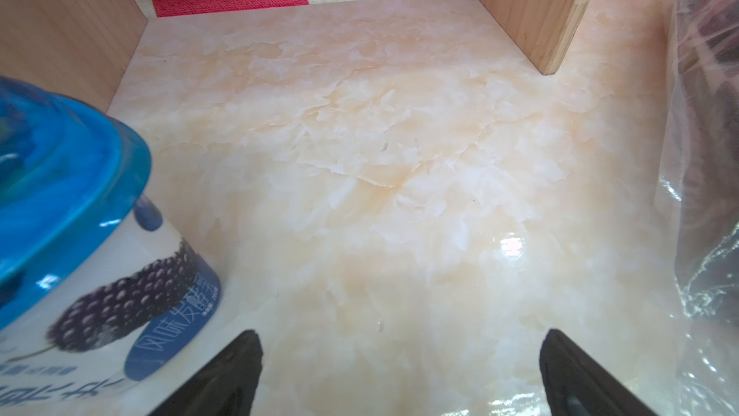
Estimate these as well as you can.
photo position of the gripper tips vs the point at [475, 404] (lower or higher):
higher
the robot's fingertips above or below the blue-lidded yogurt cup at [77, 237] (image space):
below
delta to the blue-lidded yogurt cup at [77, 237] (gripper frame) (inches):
left 3.6, up 1.5, forward 0.1
